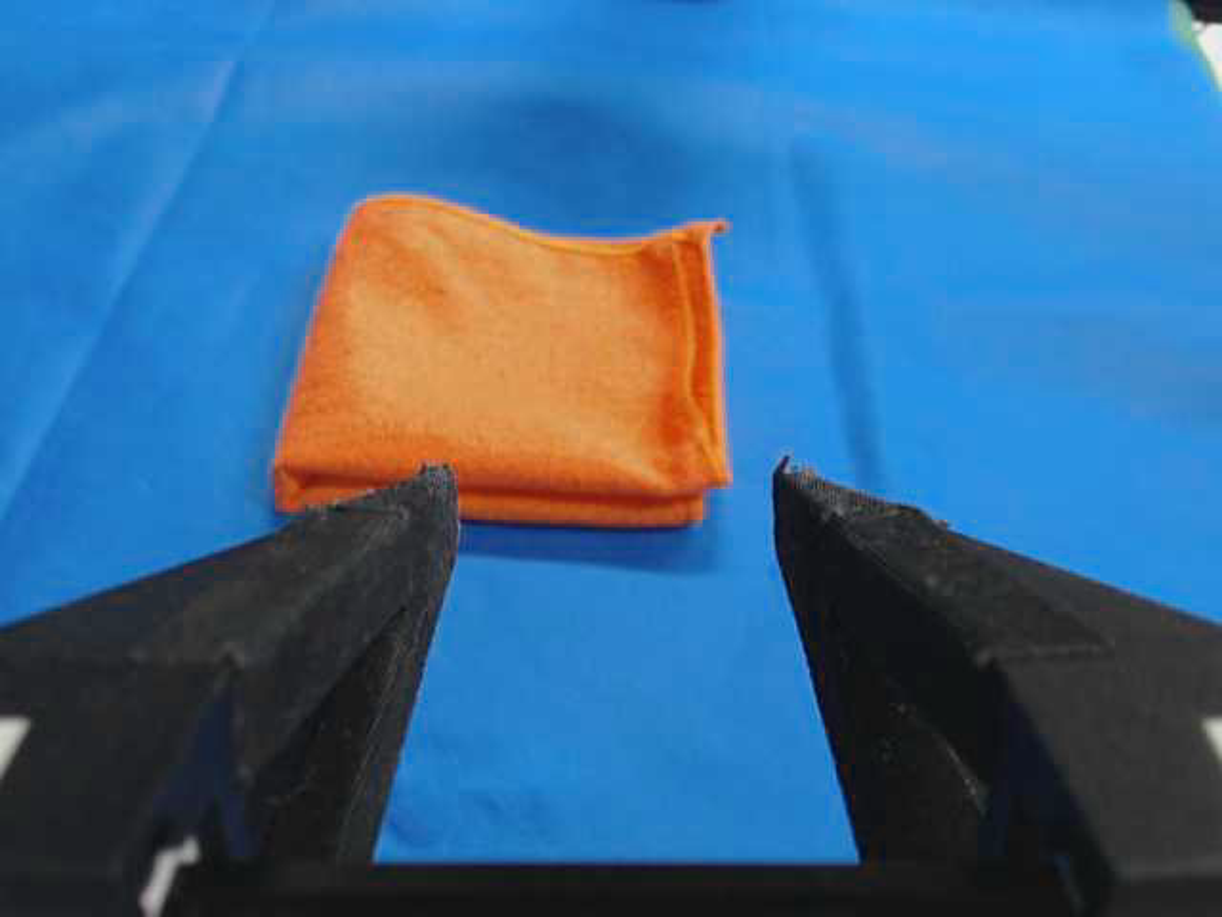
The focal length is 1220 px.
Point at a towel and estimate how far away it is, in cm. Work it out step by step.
Position in the image: (503, 352)
Opposite edges: (304, 351), (720, 371)
Apparent size = sqrt((720 - 304)^2 + (371 - 351)^2) = 416 px
Real size ≈ 14.7 cm
Depth = focal length * real size / apparent size = 1220 * 14.7 / 416 = 43.1 cm
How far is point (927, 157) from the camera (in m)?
0.59
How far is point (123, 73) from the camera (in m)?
0.59
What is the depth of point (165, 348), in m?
0.45
